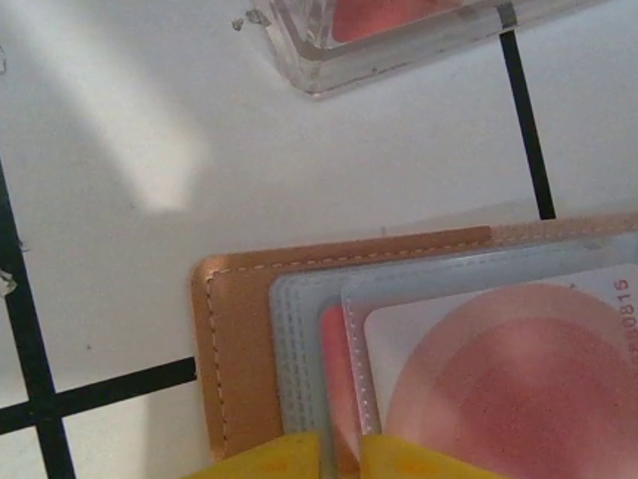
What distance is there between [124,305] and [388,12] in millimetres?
66

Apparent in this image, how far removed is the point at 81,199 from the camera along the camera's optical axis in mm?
95

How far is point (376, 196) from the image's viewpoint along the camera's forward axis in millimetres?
109

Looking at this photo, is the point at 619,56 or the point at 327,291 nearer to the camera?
the point at 327,291

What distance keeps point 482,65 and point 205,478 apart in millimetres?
92

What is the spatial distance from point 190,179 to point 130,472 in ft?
0.16

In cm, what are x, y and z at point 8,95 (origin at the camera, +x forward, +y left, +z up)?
(9.3, 4.9, 2.3)

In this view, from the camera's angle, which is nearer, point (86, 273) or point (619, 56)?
point (86, 273)

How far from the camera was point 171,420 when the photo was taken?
9.6cm

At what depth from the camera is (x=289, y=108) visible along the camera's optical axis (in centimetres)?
10.6

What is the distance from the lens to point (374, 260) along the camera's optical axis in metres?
0.11

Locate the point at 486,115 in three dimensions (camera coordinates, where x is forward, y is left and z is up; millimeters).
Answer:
(117, -34, 25)

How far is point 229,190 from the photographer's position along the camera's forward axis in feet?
0.33

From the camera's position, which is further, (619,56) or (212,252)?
(619,56)

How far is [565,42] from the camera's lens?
0.408 feet

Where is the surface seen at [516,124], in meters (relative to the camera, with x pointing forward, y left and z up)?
(0.119, -0.041, 0.024)

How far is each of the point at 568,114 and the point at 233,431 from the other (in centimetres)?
9.3

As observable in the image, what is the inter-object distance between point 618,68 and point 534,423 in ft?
0.27

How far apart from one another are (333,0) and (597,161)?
0.07 metres

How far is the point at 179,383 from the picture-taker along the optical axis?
9.7 cm

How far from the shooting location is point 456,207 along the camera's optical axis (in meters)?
0.11
